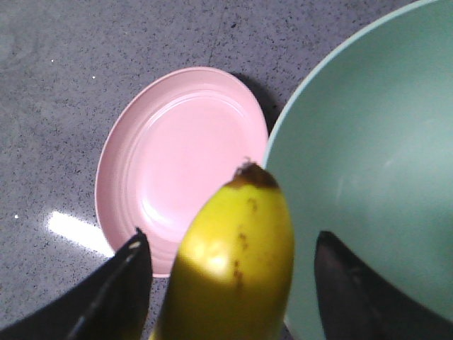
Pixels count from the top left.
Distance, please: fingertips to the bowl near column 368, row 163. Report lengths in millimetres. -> 148 mm.
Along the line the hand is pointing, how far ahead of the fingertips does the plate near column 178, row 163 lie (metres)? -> 0.218 m.
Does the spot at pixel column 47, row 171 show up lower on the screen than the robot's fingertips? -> No.
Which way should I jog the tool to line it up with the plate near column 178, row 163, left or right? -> Left.
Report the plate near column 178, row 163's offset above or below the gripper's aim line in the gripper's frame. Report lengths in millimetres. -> Down 48 mm.
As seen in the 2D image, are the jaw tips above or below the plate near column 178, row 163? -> Below.
